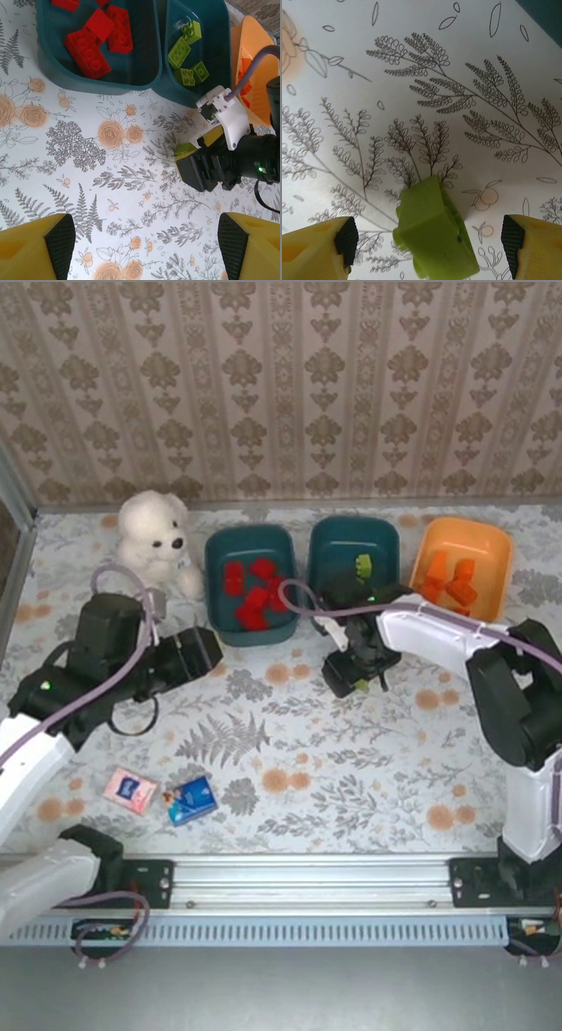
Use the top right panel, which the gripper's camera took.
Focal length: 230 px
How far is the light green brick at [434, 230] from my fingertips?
1.3 cm
